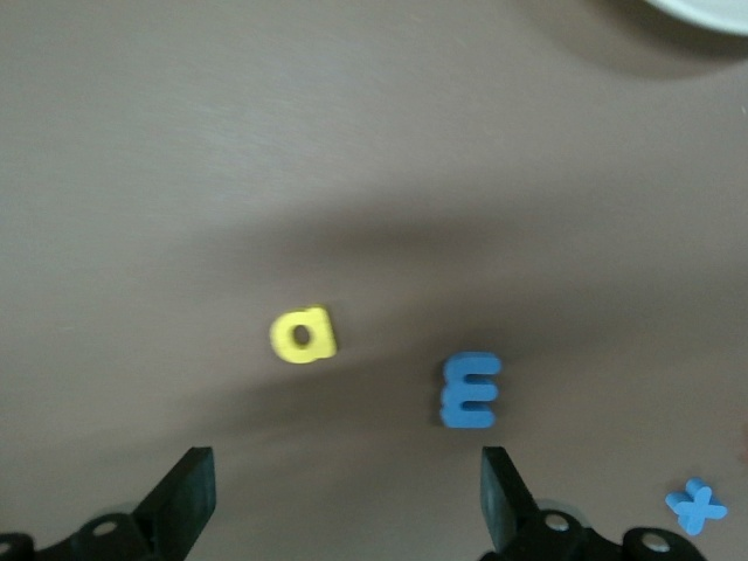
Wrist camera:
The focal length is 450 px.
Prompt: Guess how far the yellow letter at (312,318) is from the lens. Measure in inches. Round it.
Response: Looks like 8 inches.

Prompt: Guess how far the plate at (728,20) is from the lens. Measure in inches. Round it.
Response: Looks like 7 inches.

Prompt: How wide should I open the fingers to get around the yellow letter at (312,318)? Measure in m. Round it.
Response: It measures about 0.03 meters.

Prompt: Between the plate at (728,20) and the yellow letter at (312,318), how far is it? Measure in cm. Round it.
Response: Somewhere around 20 centimeters.

